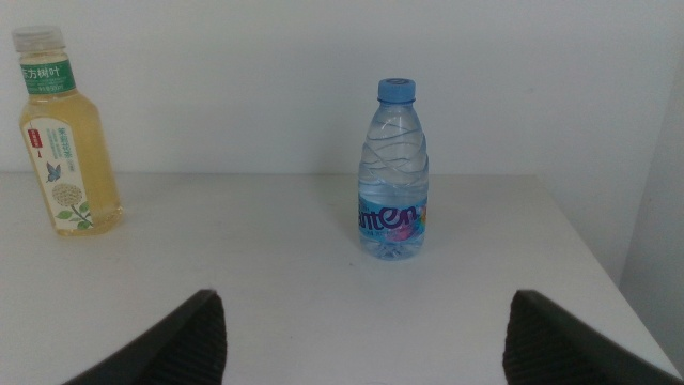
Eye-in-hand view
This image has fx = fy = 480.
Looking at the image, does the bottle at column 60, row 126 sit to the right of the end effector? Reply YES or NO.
NO

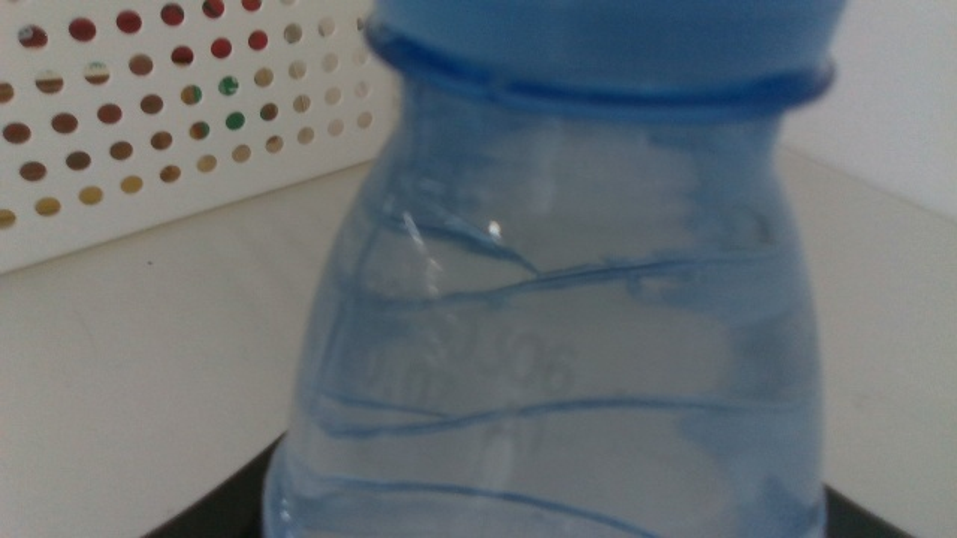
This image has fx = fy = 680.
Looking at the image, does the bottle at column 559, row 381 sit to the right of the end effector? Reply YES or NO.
YES

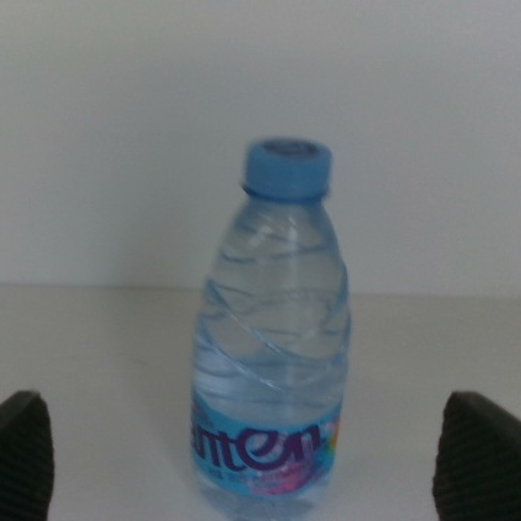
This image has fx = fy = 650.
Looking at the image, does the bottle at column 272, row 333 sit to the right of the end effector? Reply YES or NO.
YES

